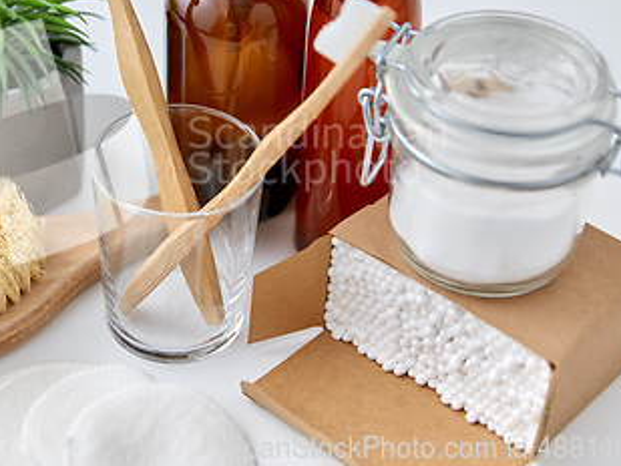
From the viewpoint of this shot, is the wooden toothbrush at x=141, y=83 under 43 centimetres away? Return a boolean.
false
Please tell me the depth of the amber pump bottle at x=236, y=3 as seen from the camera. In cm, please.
63.3 centimetres
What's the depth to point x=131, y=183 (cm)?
66.4 centimetres
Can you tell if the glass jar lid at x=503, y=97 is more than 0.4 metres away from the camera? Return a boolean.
true
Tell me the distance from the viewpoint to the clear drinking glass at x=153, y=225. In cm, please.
60.9 centimetres
